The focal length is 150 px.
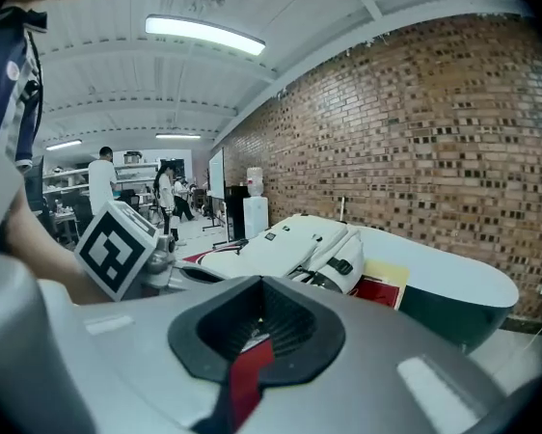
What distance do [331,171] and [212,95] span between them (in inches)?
106.77

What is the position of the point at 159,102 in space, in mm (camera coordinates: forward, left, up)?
(1899, 2188, 2226)

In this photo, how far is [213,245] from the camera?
2.55 meters

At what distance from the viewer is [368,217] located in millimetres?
1179

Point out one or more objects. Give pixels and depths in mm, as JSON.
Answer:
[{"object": "backpack", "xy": [287, 242], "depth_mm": 442}]

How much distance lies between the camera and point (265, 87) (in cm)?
191.0

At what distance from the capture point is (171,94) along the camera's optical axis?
1838mm

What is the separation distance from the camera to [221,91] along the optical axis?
207.3cm

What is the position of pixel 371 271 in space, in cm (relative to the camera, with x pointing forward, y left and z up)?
(38.0, -30.1, -16.7)

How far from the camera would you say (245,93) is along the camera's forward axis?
7.331ft

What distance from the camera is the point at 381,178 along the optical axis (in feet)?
3.38

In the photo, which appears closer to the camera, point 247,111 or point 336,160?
point 336,160

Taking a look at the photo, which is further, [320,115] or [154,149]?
[154,149]

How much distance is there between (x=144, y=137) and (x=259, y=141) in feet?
12.24

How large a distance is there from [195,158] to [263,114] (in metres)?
3.37

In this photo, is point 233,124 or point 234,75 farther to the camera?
point 233,124

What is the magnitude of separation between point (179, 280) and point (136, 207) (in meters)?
4.07

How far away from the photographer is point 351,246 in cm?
33.2
